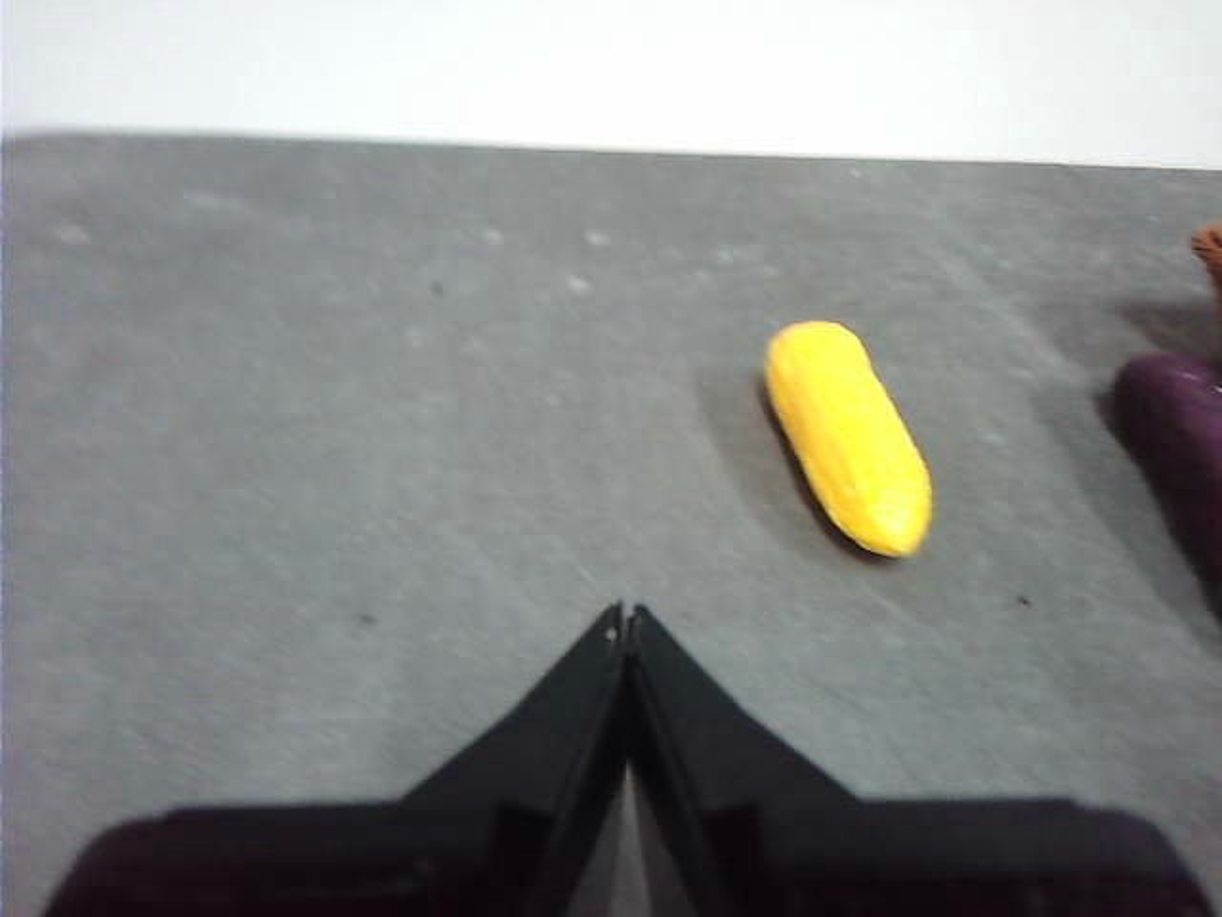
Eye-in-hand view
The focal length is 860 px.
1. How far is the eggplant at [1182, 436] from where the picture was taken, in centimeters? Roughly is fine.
34 cm.
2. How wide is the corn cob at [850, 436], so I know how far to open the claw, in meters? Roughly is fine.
0.04 m.
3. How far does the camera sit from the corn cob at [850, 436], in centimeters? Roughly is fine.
31 cm.
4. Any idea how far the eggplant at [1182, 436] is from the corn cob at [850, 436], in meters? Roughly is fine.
0.14 m.
